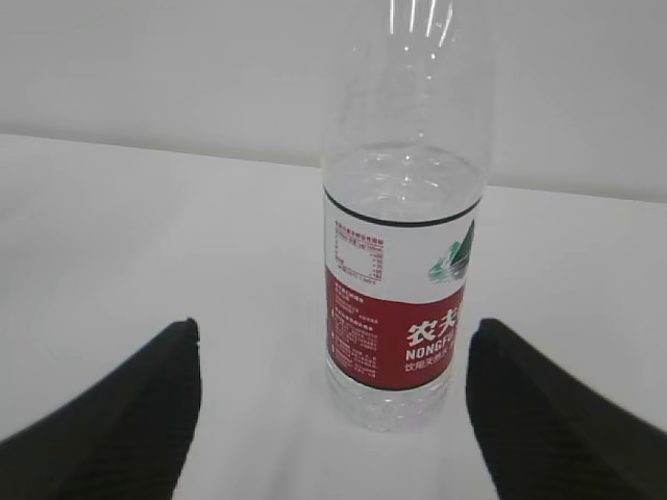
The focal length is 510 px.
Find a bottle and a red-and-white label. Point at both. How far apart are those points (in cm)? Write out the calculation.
Bottle: pixel (406, 151), depth ≈ 16.9 cm
Red-and-white label: pixel (394, 273), depth ≈ 18.8 cm
Gap in the image plane ≈ 4.2 cm
Depth gap = 18.8 - 16.9 = 1.9 cm
Distance = sqrt(gap in the image plane^2 + depth gap^2) = sqrt(4.2^2 + 1.9^2) = 4.6 cm
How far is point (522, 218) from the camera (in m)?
0.404
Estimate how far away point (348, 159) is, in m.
0.176
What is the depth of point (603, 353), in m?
0.290
